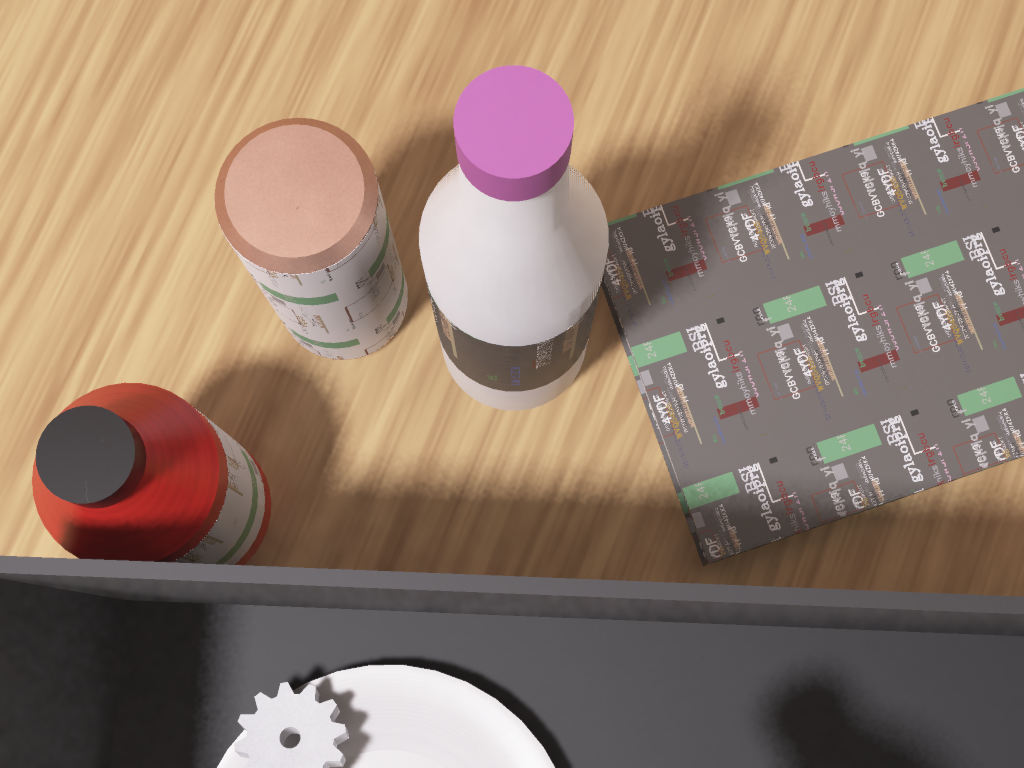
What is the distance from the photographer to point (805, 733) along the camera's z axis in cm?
52.9

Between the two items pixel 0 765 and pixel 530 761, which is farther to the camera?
pixel 530 761

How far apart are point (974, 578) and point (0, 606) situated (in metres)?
0.365

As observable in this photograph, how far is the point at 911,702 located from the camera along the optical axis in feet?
1.744

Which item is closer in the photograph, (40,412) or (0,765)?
(0,765)

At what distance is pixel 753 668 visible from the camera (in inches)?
21.04

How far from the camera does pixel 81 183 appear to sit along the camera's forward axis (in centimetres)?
57.9

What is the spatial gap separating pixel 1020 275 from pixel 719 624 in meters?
0.187

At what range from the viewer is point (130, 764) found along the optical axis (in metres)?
0.528

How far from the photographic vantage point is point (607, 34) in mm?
592

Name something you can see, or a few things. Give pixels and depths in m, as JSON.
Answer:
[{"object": "can", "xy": [314, 235], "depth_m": 0.434}]

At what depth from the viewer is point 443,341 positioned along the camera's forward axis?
505mm

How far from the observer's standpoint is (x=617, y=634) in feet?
1.763

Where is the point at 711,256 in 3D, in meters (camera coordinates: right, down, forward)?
(0.081, -0.052, 0.553)

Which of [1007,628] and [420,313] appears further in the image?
[420,313]

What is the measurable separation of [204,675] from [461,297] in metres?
0.211

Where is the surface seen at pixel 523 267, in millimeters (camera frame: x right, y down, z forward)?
(3, -34, 396)

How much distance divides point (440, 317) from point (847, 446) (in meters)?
0.180
